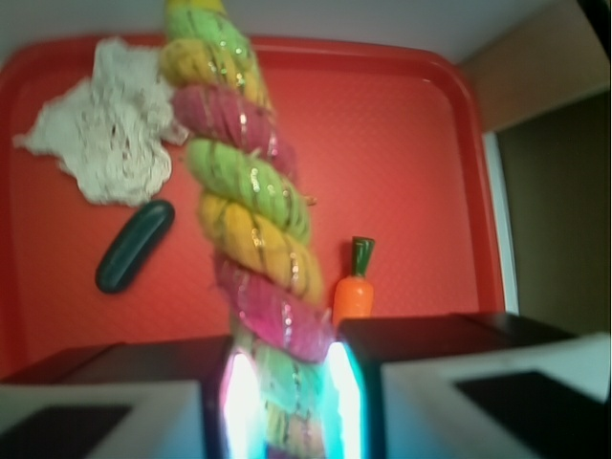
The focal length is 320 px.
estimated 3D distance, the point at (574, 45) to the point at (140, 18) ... 0.301 m.
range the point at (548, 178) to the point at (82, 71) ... 0.384 m.
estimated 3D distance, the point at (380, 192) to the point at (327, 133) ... 0.065 m.
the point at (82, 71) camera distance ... 0.203 m.
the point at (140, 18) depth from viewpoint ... 0.195 m.
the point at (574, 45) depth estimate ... 0.194 m.
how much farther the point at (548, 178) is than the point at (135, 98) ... 0.064 m.
